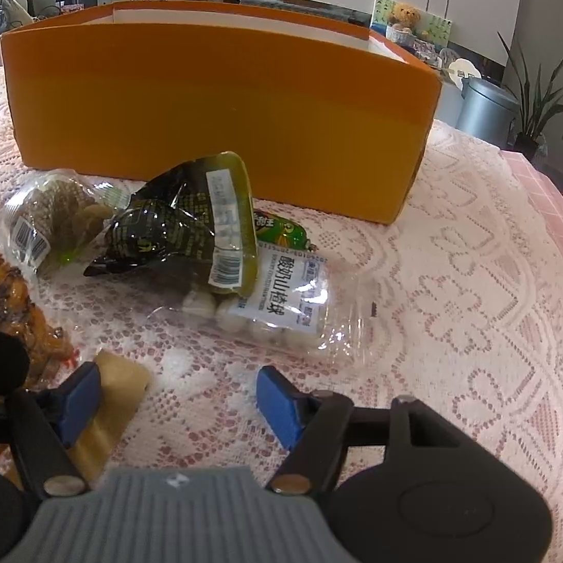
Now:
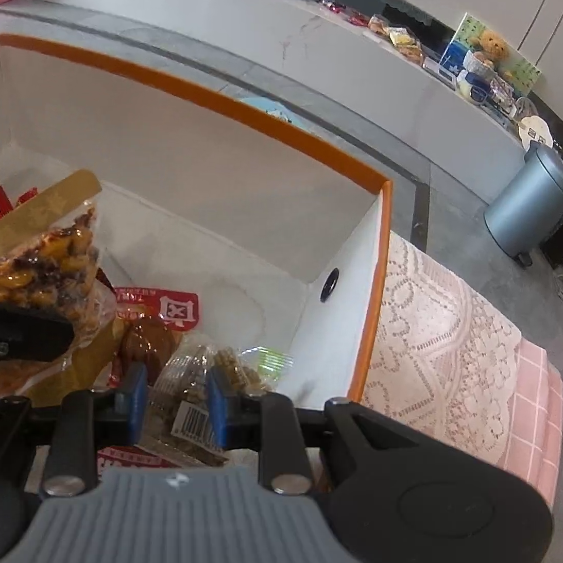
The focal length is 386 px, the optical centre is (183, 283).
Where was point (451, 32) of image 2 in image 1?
[369, 16]
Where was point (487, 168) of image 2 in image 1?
[435, 117]
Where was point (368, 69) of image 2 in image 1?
hidden
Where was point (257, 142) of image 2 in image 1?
[296, 25]
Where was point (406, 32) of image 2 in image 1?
[332, 29]
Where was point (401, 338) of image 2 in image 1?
hidden
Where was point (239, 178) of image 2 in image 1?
hidden
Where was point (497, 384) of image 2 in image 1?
[497, 165]
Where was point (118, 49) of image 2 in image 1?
hidden
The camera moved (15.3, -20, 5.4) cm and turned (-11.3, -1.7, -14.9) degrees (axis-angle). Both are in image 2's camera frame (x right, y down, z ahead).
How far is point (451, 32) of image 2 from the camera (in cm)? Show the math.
Same point in image 1: (369, 16)
Lens distortion: too large to triangulate
Estimated depth: about 93.9 cm
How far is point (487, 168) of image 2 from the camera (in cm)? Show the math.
Same point in image 1: (435, 117)
Lens distortion: too large to triangulate
Estimated depth: about 101.3 cm
